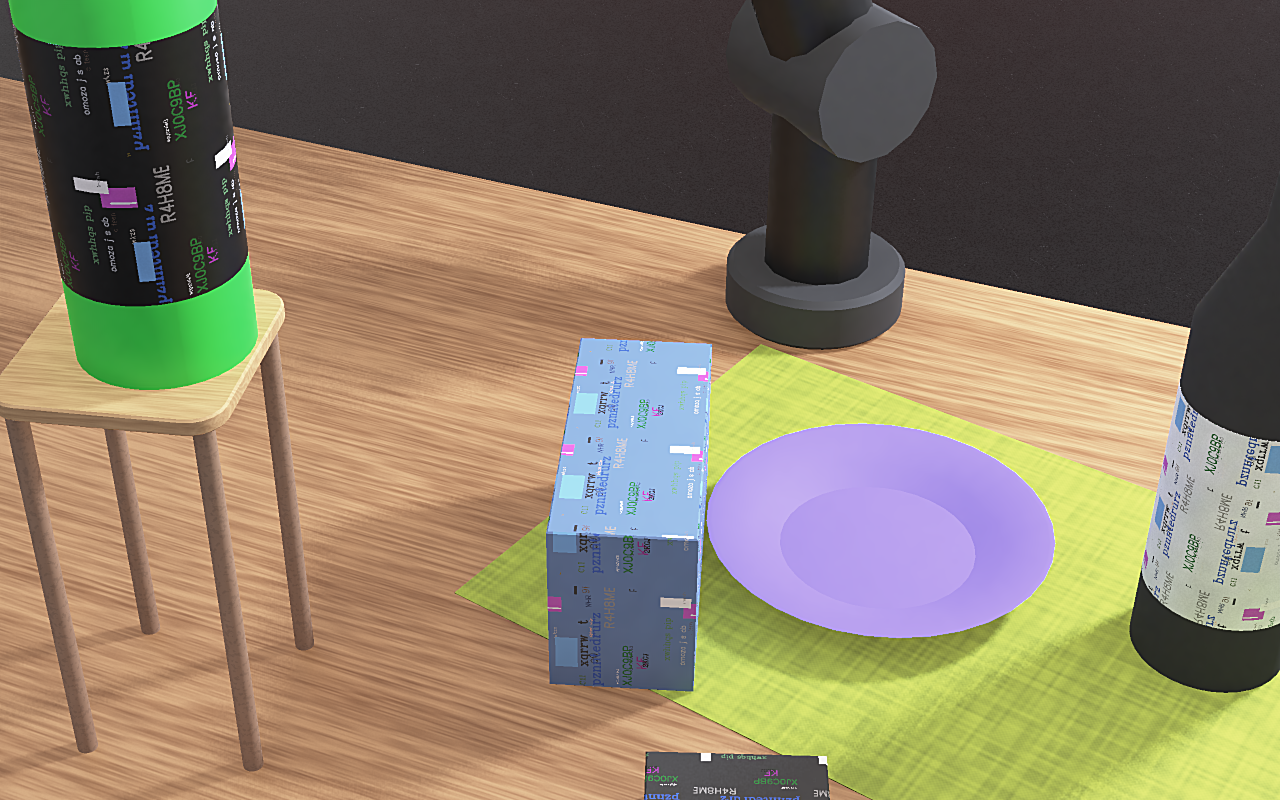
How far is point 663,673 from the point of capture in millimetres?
904

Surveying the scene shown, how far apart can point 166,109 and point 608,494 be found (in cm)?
28.8

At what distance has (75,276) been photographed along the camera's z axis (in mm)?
745

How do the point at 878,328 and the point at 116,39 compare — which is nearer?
the point at 116,39

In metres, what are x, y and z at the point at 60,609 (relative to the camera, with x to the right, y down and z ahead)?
(-0.255, 0.092, 0.825)

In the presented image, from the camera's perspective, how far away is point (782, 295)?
115.4cm

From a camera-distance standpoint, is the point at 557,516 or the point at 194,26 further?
the point at 557,516

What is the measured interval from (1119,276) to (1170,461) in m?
1.97

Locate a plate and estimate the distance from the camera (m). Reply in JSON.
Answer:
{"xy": [880, 530], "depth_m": 1.010}

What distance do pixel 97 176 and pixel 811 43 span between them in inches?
19.00

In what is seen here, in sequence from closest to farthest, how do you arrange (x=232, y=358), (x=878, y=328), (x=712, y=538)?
1. (x=232, y=358)
2. (x=712, y=538)
3. (x=878, y=328)

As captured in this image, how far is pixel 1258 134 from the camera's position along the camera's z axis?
3.19 m

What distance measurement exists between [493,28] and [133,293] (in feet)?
9.41

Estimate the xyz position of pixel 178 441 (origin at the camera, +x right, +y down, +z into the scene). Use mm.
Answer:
(-266, 24, 1080)

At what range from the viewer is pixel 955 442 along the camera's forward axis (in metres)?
1.05

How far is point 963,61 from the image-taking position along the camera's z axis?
11.231 feet

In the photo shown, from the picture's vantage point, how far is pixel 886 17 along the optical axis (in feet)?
3.50

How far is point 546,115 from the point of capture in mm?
3220
